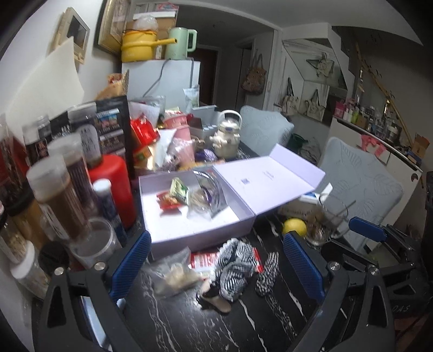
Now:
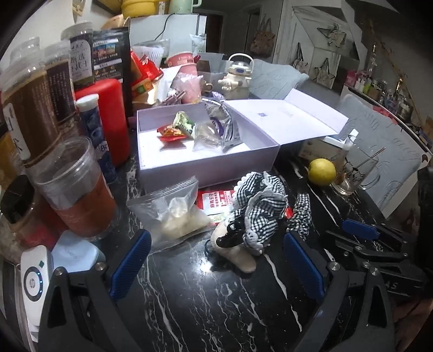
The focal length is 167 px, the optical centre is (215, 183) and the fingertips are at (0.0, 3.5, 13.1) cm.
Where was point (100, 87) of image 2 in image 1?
[110, 170]
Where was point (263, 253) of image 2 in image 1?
[236, 299]
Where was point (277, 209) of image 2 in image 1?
[245, 273]
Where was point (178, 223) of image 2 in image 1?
[177, 280]
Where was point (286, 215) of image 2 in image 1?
[258, 271]
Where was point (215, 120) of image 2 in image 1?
[205, 190]
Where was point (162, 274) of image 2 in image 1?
[167, 313]
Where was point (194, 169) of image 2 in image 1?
[187, 240]
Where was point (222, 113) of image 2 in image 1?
[210, 184]
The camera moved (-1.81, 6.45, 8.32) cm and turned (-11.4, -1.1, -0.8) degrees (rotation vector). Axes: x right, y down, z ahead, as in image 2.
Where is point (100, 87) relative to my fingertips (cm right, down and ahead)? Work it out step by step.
In image 1: (110, 170)
Lens distortion: too large to triangulate
Depth ~ 17.2 cm
Right of the camera ~ -17.1 cm
Down from the camera ~ -14.1 cm
From the fingertips = (right, down, depth) - fingertips = (-17.1, -14.1, 17.2) - (0.0, 3.5, 13.1) = (-17.1, -17.6, 4.1) cm
Is that point where the fingertips would close? no
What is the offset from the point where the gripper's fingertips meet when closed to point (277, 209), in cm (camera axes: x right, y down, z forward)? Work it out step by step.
In image 1: (245, 273)
Lens distortion: large, but it mostly cancels out here
Corrected for the turn = (245, 273) rotated by (11.4, 1.1, 0.8) degrees = (245, 234)
Disparity in x = 245 - 277 = -32 px
Pixels from centre = 245 - 215 = 30 px
Depth = (focal length * move right - pixels from centre * move ahead) / disparity = (167 * (-1.81) - 30 * 8.32) / (-32) = (-302.27 - 249.6) / (-32) = -551.87 / (-32) = 17.2 cm
Right of the camera ~ 6.8 cm
Down from the camera ~ 2.9 cm
From the fingertips = (right, down, depth) - fingertips = (6.8, 2.9, 17.2) - (0.0, 3.5, 13.1) = (6.8, -0.6, 4.1) cm
Is that point where the fingertips would close? no
